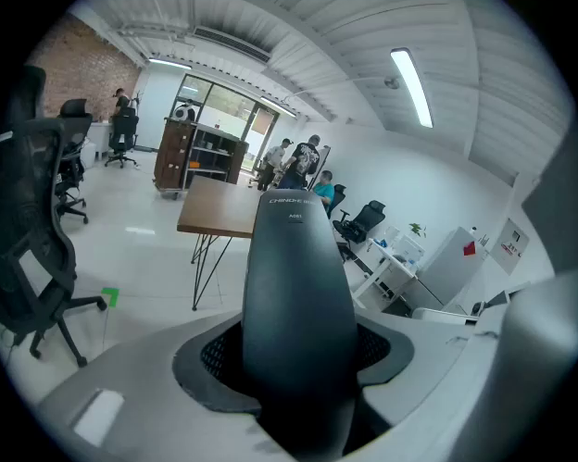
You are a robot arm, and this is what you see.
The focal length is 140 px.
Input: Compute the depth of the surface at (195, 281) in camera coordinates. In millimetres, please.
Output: 675
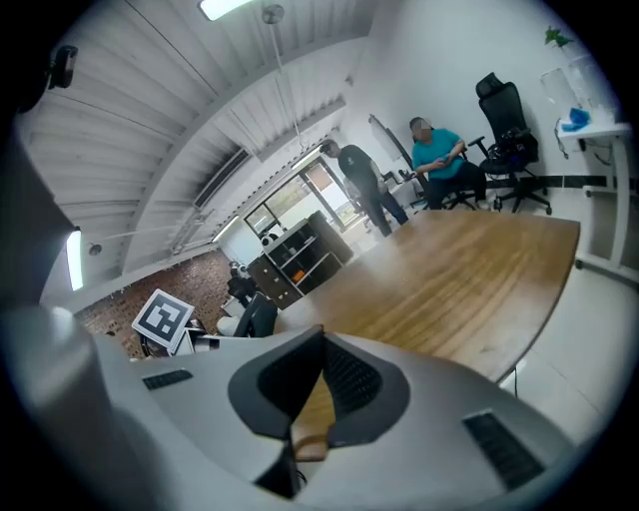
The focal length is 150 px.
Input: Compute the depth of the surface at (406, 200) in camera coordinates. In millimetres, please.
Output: 2572
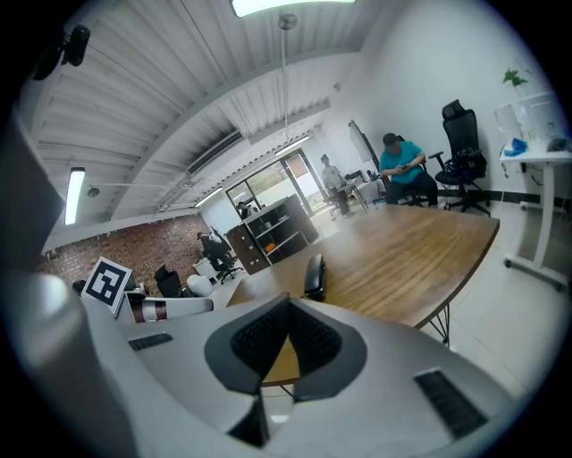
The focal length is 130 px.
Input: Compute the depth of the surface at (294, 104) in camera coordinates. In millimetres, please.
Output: 2237
